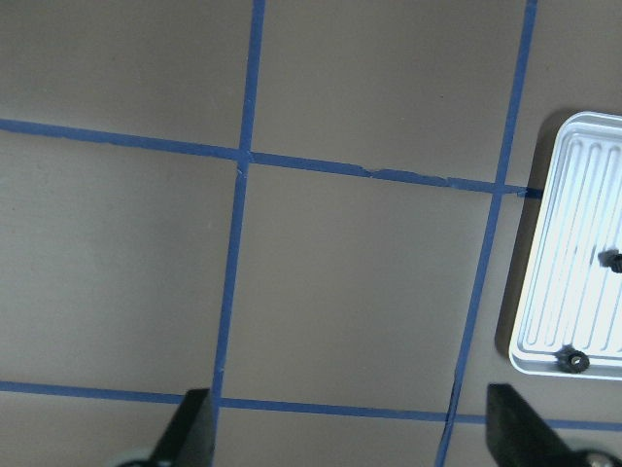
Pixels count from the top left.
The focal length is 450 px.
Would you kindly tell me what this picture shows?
A view from above of a grey-brown surface marked with a blue grid, with a white ridged tray holding small black items at the right and dark gripper parts at the bottom edge.
If I'm looking through this camera, how far away is the spot at (278, 88)? Answer in meters.
0.392
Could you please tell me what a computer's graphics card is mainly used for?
Rendering images and video
The spot at (237, 170) — depth? Answer in meters.
0.403
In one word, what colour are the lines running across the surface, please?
Blue
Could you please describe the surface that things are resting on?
It is a flat, plain grey-brown surface divided into a grid by lines of tape.
